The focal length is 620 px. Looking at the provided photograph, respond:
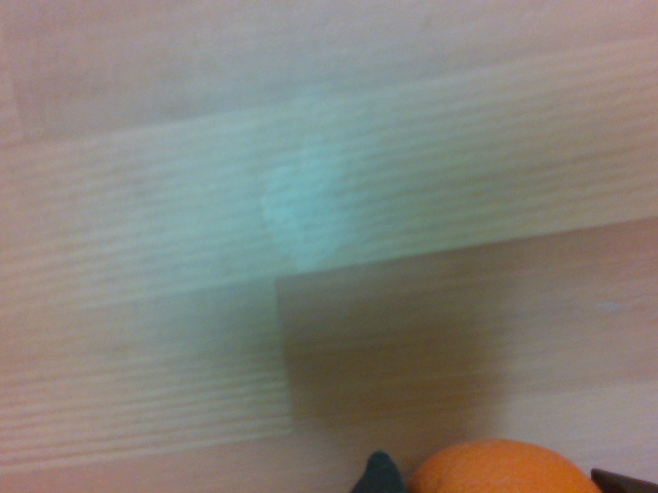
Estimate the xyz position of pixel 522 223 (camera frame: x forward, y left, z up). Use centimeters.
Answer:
(14.7, -4.6, 0.6)

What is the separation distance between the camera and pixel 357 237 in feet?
0.479

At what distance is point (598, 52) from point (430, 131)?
0.040 meters

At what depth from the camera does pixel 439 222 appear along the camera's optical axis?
0.147m

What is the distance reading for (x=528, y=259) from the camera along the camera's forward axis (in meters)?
0.149

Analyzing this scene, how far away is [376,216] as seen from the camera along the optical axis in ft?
0.478

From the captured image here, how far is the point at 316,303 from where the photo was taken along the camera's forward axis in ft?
0.490

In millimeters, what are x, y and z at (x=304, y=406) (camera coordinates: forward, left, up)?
(154, 6, -39)

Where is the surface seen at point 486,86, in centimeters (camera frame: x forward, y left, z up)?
(14.2, -3.6, 3.7)

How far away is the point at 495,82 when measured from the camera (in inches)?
5.58

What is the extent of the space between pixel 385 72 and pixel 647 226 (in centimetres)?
7.0

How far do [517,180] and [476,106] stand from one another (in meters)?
0.020

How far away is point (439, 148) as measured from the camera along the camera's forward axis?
144mm

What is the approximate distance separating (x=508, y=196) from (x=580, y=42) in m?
0.037

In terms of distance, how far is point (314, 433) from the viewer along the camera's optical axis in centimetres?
15.5

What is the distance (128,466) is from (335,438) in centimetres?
5.2

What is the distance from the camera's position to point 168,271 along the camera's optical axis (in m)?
0.148
